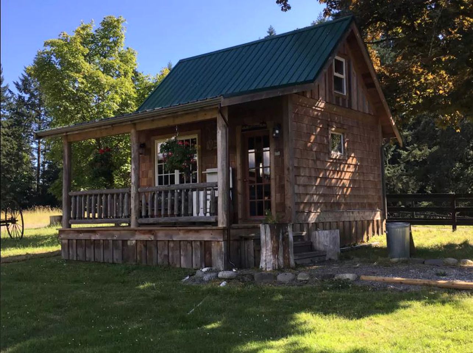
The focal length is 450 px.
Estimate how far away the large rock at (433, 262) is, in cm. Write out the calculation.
Opposite edges: (424, 262), (443, 262)
True span: about 35.8 cm
Span in the image = 443 - 424 = 19 px
Distance = focal length * true span / span in the image = 450 * 35.8 / 19 = 847.9 cm
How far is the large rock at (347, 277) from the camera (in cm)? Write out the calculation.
Opposite edges: (334, 276), (357, 277)
True span: about 35.7 cm
Span in the image = sqrt((357 - 334)^2 + (277 - 276)^2) = 23 px
Distance = focal length * true span / span in the image = 450 * 35.7 / 23 = 698.5 cm
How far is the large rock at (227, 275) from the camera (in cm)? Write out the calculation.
Opposite edges: (217, 275), (236, 275)
True span: about 31.5 cm
Span in the image = 236 - 217 = 19 px
Distance = focal length * true span / span in the image = 450 * 31.5 / 19 = 746.1 cm
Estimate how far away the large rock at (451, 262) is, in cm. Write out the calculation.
Opposite edges: (443, 260), (458, 262)
True span: about 27.2 cm
Span in the image = sqrt((458 - 443)^2 + (262 - 260)^2) = 15 px
Distance = focal length * true span / span in the image = 450 * 27.2 / 15 = 816.0 cm
